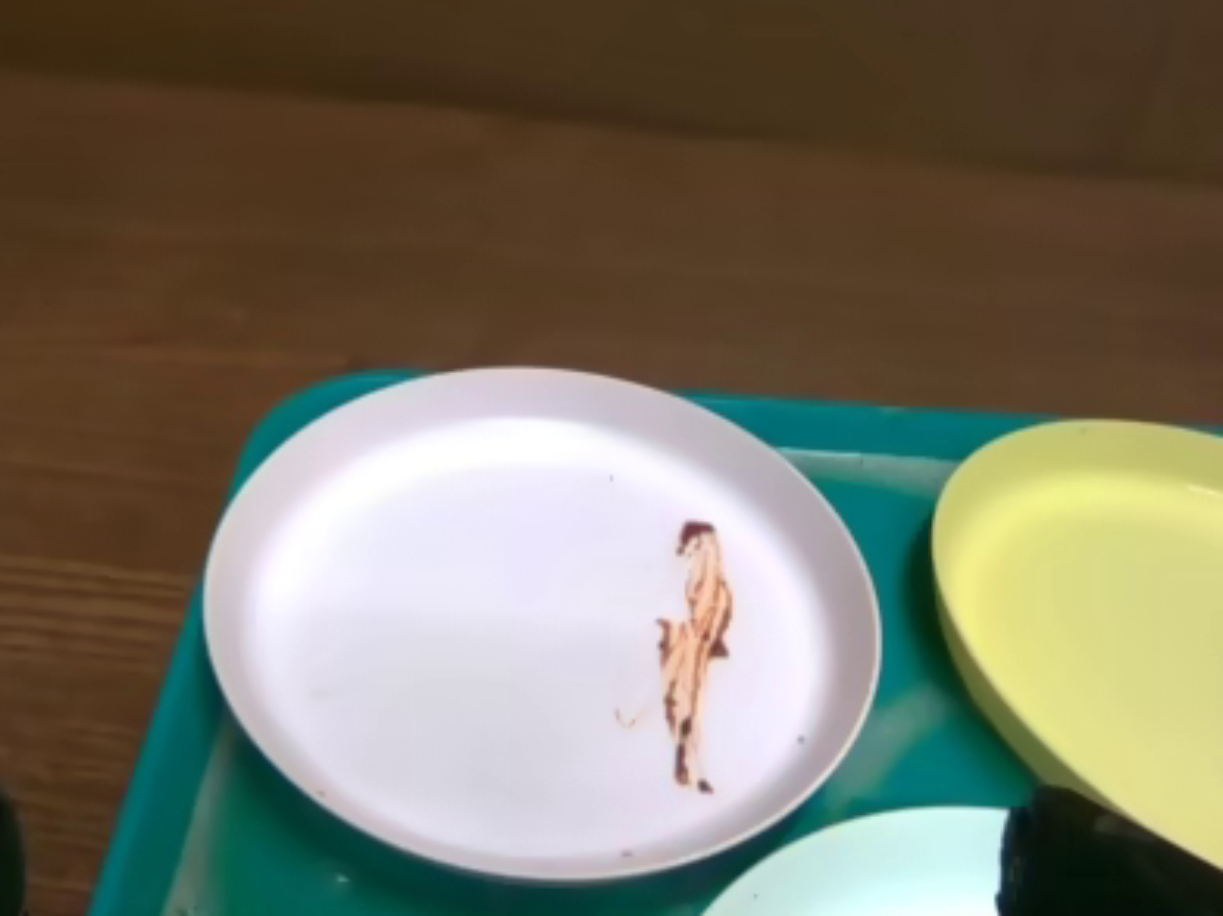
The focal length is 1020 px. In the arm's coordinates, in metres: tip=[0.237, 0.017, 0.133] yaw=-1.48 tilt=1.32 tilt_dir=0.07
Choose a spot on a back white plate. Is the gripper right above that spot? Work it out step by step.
Back white plate: pixel (542, 611)
Going straight down, the gripper lands: below the image
Gap right in the image ≈ 0.019 m
Gap up in the image ≈ 0.148 m
Image right, in the arm's axes = (cos(yaw), sin(yaw)) = (cos(-1.48), sin(-1.48)) = (0.091, -0.996)
Image up, in the arm's axes = (-sin(yaw), cos(yaw)) = (0.996, 0.091)
Move = gap right × image right + gap up × image up = 0.019 × (0.091, -0.996) + 0.148 × (0.996, 0.091) = (0.149, -0.005) m
Goal = tip + move = (0.237, 0.017) + (0.149, -0.005) = (0.386, 0.012) m
Distance to move = √(0.149² + (-0.005)²) = 0.149 m
Lined up (within 0.02 m)? 0.149 ≥ 0.02, so no
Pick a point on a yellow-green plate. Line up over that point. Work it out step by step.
Yellow-green plate: pixel (1215, 658)
Going straight down, the gripper lands: below the image
Gap right in the image ≈ 0.221 m
Gap up in the image ≈ 0.143 m
Image right, in the arm's axes = (cos(yaw), sin(yaw)) = (cos(-1.48), sin(-1.48)) = (0.091, -0.996)
Image up, in the arm's axes = (-sin(yaw), cos(yaw)) = (0.996, 0.091)
Move = gap right × image right + gap up × image up = 0.221 × (0.091, -0.996) + 0.143 × (0.996, 0.091) = (0.163, -0.207) m
Goal = tip + move = (0.237, 0.017) + (0.163, -0.207) = (0.400, -0.190) m
Distance to move = √(0.163² + (-0.207)²) = 0.263 m
Lined up before moving (within 0.02 m)? 0.263 ≥ 0.02, so no
